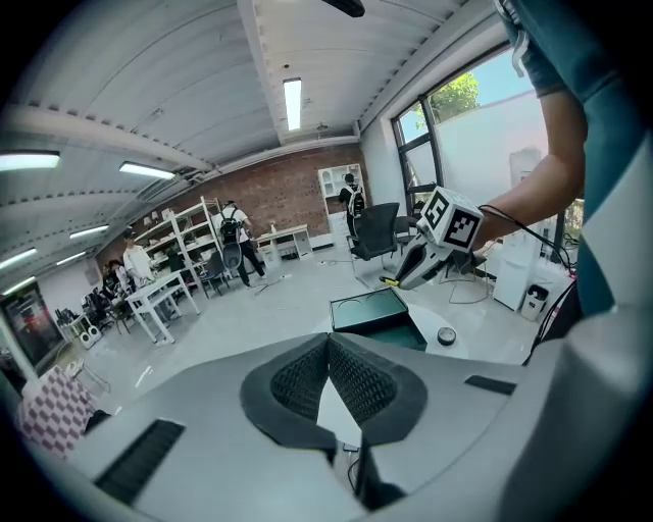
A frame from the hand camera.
Query: what is distance of the surface at (222, 139) to the camera
Result: 2.27 m.
Query: Estimate the camera's range to the surface at (417, 156).
Result: 2.44 m.
Query: Can you tell how far the surface at (437, 165) is from the camera?
Result: 2.01 m.
